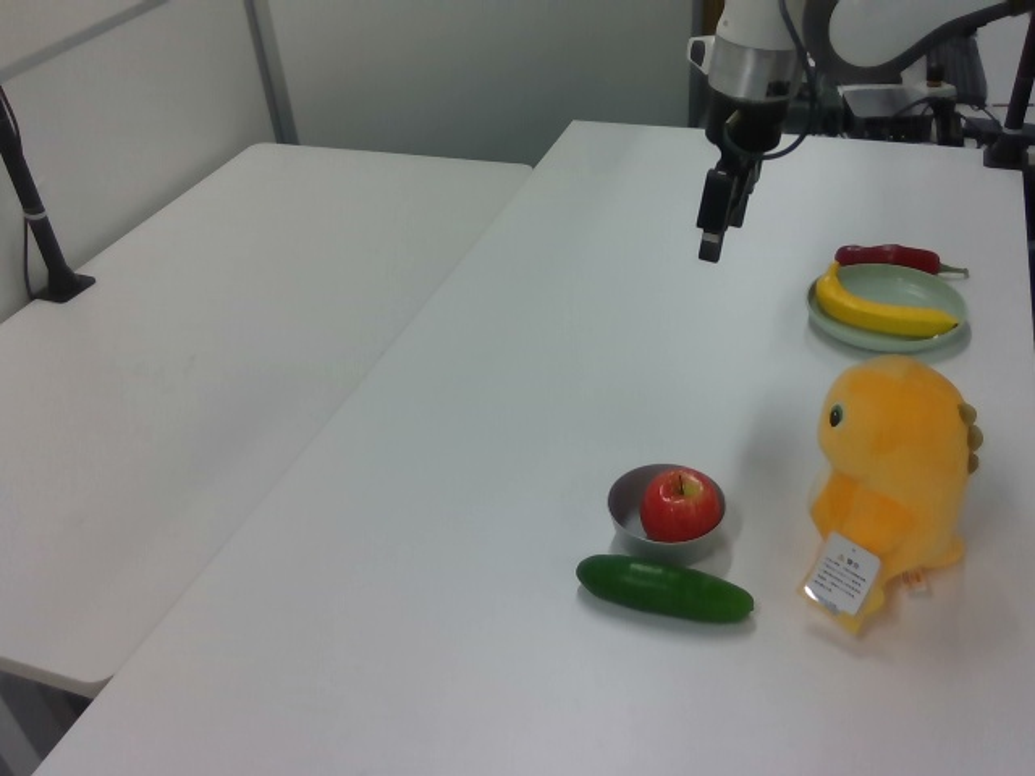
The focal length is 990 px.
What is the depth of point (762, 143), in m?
0.966
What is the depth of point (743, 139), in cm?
96.3
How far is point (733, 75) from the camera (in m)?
0.928
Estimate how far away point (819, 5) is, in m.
0.807
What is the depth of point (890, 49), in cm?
79.5
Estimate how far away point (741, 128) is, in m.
0.958
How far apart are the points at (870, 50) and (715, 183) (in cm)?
20.5
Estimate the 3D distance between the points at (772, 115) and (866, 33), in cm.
16.6
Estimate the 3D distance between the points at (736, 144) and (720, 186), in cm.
4.5
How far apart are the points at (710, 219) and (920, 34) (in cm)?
26.4
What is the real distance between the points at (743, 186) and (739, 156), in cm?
3.6
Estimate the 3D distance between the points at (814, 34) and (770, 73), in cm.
9.9
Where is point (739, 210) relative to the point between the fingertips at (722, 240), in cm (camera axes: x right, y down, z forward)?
2.4, -3.5, 1.9
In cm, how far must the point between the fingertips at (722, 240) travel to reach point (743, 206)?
5.0
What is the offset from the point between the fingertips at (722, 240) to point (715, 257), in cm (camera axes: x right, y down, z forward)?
-1.5, 2.5, -4.1
